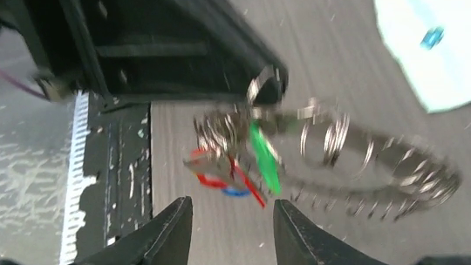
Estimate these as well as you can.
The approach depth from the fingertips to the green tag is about 3cm.
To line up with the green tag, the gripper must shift right.
